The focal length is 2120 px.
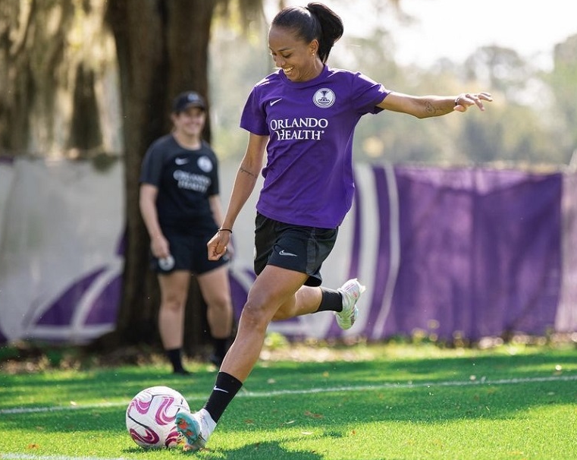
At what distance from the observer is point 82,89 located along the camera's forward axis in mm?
29612

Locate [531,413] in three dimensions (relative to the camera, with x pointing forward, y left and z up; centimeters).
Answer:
(1236, -142, -107)

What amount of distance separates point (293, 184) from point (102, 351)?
11754 mm

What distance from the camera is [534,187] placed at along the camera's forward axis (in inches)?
1074

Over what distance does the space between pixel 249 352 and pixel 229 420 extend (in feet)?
5.57

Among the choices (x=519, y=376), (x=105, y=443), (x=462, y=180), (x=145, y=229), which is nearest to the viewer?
(x=105, y=443)

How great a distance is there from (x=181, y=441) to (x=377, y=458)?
1701 mm

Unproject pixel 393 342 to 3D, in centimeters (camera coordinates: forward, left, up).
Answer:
(2641, -131, -141)

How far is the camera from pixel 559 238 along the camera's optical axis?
2737cm

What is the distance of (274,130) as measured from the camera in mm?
11765

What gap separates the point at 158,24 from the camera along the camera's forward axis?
22.9m

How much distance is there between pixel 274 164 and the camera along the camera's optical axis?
11.8 m

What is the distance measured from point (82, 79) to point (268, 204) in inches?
711

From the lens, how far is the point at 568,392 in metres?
14.2

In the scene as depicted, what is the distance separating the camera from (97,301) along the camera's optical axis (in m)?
25.5

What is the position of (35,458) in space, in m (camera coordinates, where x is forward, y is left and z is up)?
(10.46, 1.25, -1.13)

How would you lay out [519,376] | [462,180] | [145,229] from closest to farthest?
[519,376] → [145,229] → [462,180]

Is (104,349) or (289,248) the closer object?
(289,248)

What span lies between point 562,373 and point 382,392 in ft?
8.34

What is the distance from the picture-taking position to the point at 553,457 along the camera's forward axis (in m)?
9.73

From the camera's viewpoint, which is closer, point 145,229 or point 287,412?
point 287,412

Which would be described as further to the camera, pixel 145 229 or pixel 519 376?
pixel 145 229

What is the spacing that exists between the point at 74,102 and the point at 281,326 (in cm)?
574
